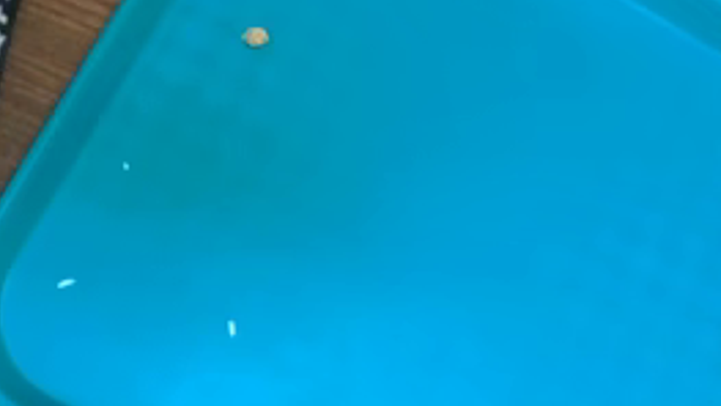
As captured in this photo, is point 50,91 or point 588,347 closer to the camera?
point 50,91

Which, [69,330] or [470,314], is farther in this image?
[470,314]

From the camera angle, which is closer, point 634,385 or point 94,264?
point 94,264

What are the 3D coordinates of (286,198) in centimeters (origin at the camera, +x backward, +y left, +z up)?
(-34.7, 2.9, 0.1)

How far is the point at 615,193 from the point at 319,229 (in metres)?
0.129

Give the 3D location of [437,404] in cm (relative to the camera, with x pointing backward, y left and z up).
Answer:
(-34.0, -2.8, -7.6)

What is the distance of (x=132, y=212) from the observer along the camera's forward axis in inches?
12.79

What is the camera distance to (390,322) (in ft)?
1.130

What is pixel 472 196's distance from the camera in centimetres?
37.4

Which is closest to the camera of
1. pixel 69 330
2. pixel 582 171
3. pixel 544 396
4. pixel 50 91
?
pixel 69 330

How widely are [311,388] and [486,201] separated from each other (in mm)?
107

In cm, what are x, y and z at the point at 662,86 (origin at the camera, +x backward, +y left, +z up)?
(-42.1, -12.6, 4.8)

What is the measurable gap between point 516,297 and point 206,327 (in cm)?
12.4

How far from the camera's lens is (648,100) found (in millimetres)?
416

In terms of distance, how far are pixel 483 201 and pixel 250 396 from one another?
125 millimetres

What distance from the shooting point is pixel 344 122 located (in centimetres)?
36.5

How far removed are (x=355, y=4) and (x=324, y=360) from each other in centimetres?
15.0

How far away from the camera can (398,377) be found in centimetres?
33.8

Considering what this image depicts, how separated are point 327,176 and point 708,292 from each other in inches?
6.52

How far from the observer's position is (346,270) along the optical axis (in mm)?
345

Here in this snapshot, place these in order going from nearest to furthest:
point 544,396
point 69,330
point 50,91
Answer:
point 69,330 < point 50,91 < point 544,396

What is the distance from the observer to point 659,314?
384 mm

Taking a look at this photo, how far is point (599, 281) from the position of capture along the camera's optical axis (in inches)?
14.94
